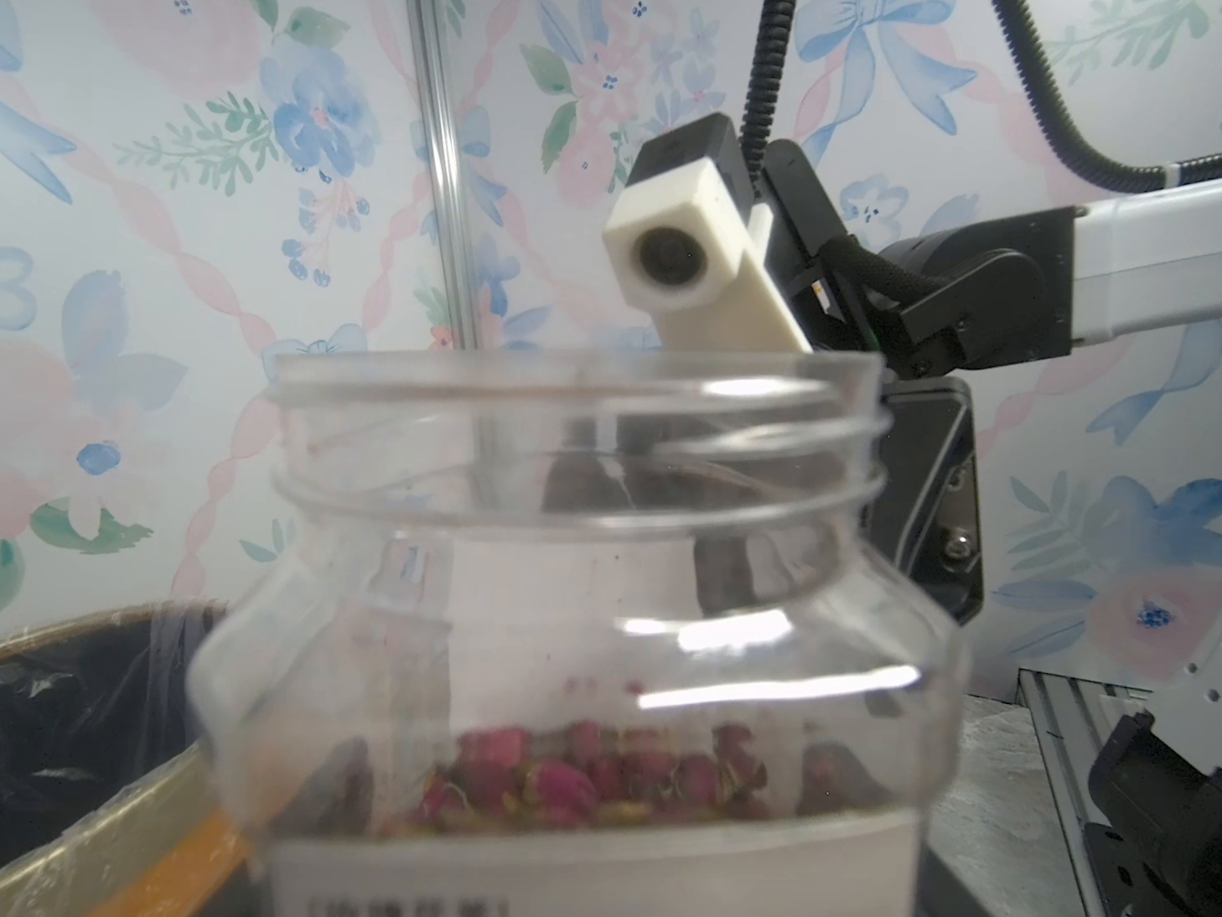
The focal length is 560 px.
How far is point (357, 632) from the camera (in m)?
0.064
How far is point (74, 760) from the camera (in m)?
0.345
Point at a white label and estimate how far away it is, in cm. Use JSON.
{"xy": [815, 883], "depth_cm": 5.2}
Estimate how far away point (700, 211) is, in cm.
14.8
